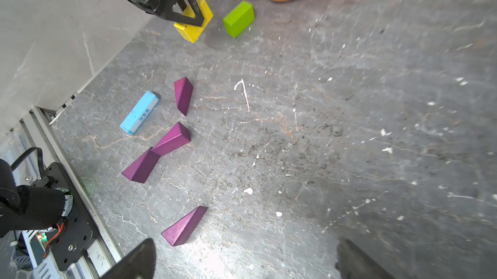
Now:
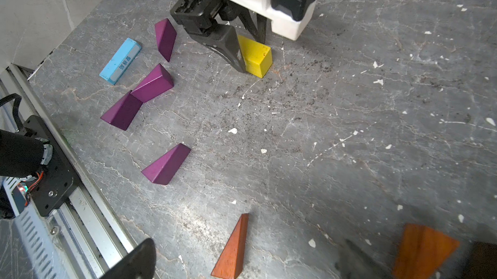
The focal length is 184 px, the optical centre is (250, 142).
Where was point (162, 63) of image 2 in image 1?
[180, 118]
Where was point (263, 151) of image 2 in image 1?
[279, 214]
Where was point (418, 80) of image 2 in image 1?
[425, 151]
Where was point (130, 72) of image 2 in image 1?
[148, 123]
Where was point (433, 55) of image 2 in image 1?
[438, 126]
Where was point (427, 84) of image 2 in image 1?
[434, 155]
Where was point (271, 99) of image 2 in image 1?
[285, 160]
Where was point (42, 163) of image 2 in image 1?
[63, 214]
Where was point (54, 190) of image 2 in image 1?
[73, 244]
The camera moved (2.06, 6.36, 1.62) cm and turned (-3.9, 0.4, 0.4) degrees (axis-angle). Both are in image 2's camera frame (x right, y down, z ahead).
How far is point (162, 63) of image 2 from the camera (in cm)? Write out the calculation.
In image 1: (180, 118)
Lens distortion: small, but non-square pixels can throw off triangulation
Depth by eye ≈ 32.8 cm
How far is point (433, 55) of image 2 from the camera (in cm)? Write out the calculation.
In image 1: (438, 126)
Lens distortion: small, but non-square pixels can throw off triangulation
Depth by eye ≈ 23.1 cm
